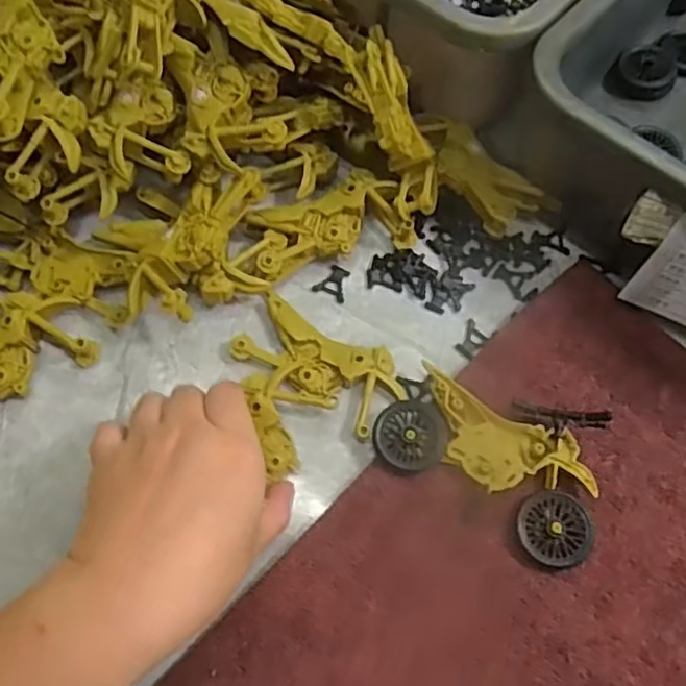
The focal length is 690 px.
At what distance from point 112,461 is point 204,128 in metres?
0.187

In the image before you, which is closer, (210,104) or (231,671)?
(231,671)

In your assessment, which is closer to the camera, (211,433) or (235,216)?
(211,433)

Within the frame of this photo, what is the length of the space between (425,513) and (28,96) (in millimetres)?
292

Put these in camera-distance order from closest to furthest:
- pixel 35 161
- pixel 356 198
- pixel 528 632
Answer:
pixel 528 632, pixel 35 161, pixel 356 198

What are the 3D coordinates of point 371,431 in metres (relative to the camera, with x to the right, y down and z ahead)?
(0.015, 0.047, 0.367)

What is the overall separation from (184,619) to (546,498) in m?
0.189

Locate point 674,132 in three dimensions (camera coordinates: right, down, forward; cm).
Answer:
(21.8, -13.8, 45.6)

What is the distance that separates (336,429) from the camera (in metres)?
0.379

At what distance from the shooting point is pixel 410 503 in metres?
0.357

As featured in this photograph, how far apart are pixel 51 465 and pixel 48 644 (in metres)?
0.140

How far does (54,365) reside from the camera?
1.302 feet

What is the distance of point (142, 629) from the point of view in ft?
0.826

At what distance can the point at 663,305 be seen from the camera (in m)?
0.391

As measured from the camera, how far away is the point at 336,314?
408 mm

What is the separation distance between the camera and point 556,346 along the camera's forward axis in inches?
15.25

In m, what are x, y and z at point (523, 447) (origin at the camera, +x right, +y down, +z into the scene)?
(0.094, 0.055, 0.361)

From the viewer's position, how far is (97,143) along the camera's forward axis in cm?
37.6

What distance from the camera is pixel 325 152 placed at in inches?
16.76

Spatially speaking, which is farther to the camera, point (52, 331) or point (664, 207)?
point (52, 331)

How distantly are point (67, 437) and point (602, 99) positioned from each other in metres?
0.406

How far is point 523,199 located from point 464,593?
228mm

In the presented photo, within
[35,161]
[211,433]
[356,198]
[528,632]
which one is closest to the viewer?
[211,433]
